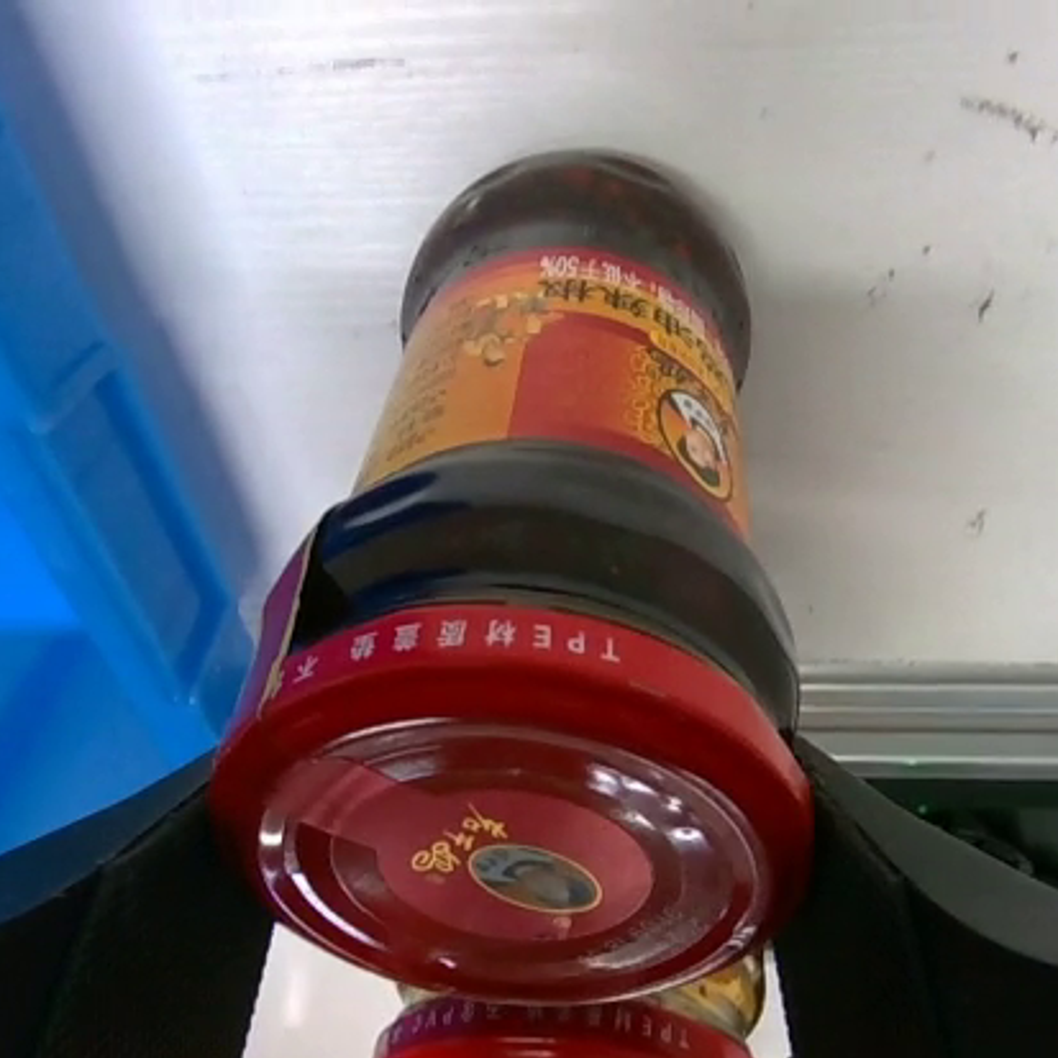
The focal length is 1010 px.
How much jaw opening does the red-capped jar at x=508, y=780 require?

5.6cm.

Find the depth of the red-capped jar at x=508, y=780.

9.9cm.

